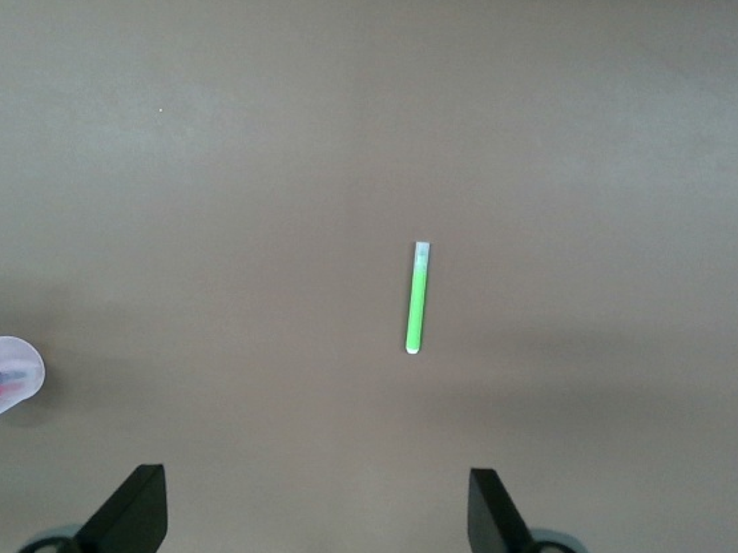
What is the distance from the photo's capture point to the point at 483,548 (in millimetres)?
129

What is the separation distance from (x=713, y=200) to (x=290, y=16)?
51.2 centimetres

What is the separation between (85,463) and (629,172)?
0.739 m

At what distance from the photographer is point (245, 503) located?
2.098 feet

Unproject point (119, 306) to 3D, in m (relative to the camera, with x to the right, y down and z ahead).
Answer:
(-0.295, 0.035, 0.598)

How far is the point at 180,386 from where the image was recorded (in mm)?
614

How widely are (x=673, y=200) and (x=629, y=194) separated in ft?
0.167

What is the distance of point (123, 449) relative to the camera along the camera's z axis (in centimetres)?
62.7

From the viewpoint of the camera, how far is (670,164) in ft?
1.910

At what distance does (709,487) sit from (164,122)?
78.9 cm

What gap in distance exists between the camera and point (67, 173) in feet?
1.881

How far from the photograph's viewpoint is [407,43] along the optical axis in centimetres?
55.8

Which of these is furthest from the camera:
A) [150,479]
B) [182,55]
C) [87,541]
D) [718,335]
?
[718,335]

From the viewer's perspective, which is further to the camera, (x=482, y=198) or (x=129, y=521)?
(x=482, y=198)

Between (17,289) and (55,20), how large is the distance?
30.4cm

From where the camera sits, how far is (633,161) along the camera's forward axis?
0.581 metres

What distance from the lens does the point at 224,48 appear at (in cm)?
55.6

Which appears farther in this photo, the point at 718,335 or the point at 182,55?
the point at 718,335

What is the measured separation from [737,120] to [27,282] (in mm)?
827

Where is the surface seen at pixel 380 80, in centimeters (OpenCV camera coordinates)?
(1.3, -21.2, 56.4)

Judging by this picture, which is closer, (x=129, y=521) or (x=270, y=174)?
(x=129, y=521)

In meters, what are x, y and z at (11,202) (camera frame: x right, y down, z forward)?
(-0.410, -0.085, 0.577)

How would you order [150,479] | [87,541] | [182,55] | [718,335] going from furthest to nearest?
1. [718,335]
2. [182,55]
3. [150,479]
4. [87,541]
